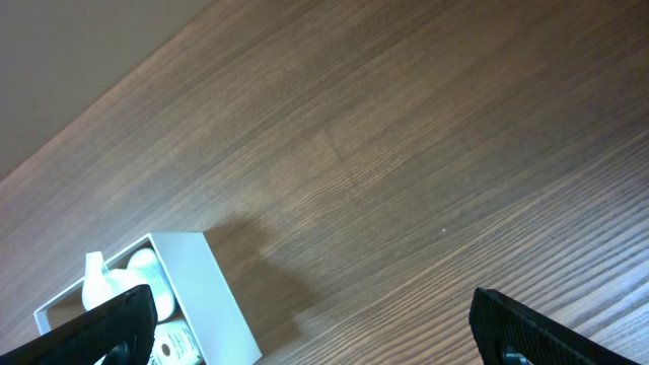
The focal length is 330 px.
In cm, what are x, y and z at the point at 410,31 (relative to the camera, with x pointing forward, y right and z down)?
(43.9, 11.9, -20.0)

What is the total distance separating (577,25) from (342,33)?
287 mm

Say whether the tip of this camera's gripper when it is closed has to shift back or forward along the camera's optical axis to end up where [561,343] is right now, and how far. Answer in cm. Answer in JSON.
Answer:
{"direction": "back", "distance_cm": 3.1}

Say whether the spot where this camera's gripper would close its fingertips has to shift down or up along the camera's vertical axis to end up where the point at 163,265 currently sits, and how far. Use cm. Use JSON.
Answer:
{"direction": "down", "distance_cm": 5.7}

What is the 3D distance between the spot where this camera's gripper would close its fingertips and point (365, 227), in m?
0.324

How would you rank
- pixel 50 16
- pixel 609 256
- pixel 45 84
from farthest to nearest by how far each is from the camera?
pixel 45 84
pixel 50 16
pixel 609 256

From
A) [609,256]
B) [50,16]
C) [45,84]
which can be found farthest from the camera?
[45,84]

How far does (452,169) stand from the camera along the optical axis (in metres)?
0.399

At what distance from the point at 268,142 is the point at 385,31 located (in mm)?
221

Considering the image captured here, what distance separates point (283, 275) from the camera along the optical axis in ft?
1.409

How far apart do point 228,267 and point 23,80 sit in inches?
15.29

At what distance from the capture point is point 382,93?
0.434 m

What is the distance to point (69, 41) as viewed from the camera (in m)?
0.447

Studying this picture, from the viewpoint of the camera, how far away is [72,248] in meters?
0.516

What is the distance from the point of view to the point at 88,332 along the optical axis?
0.217 feet

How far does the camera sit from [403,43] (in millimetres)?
438

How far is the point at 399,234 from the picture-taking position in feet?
1.322

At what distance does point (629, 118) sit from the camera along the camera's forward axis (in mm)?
364

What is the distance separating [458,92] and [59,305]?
0.559 meters

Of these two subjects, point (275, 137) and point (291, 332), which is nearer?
point (291, 332)

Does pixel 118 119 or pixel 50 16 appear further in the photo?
pixel 118 119

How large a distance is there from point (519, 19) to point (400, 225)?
0.298 metres

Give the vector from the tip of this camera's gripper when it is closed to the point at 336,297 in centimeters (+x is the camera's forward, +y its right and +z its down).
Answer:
(31.5, 1.8, 11.0)

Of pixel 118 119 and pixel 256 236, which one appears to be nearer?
pixel 256 236

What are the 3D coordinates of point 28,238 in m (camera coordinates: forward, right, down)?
(0.540, -0.485, 0.095)

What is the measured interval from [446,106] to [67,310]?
0.545 meters

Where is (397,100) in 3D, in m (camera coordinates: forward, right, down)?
(0.428, 0.098, -0.105)
